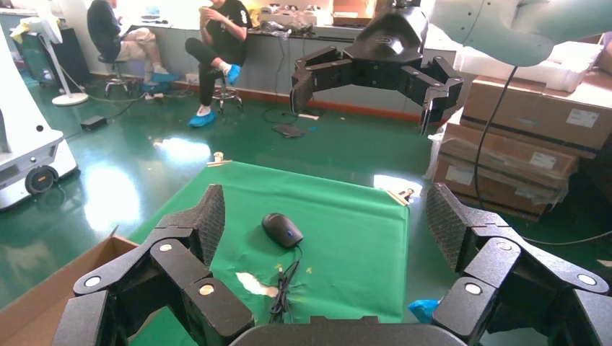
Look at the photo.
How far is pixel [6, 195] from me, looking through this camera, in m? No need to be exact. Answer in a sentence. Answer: Relative to the camera, pixel [6, 195] sits at a depth of 1.79 metres.
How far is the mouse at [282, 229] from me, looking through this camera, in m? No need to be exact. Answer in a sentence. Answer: Relative to the camera, the mouse at [282, 229] sits at a depth of 0.68 metres.
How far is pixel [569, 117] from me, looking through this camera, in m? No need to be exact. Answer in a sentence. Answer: Relative to the camera, pixel [569, 117] sits at a depth of 1.56 metres.
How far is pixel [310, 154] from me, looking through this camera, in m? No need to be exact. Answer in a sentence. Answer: Relative to the camera, pixel [310, 154] sits at a depth of 2.51 metres.
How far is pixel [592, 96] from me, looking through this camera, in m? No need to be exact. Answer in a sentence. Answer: Relative to the camera, pixel [592, 96] sits at a depth of 1.57 metres.
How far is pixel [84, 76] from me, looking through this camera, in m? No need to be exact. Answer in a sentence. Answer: Relative to the camera, pixel [84, 76] sits at a depth of 3.83 metres.
